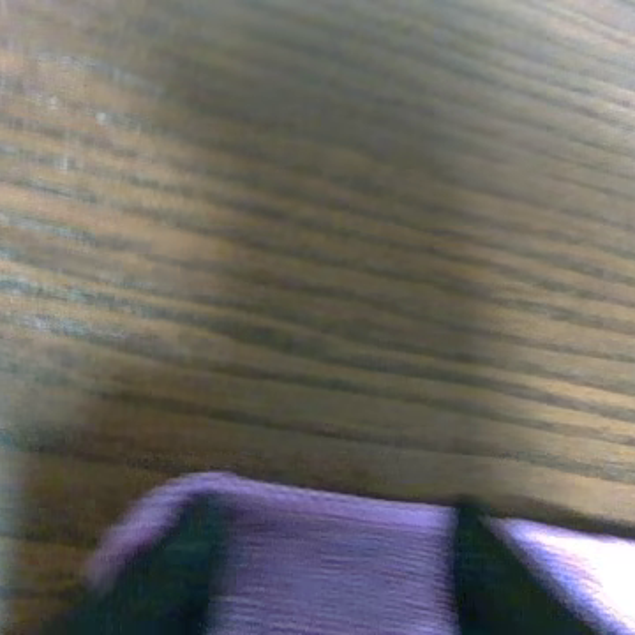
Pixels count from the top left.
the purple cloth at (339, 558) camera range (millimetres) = 102
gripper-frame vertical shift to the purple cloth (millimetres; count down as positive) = 11
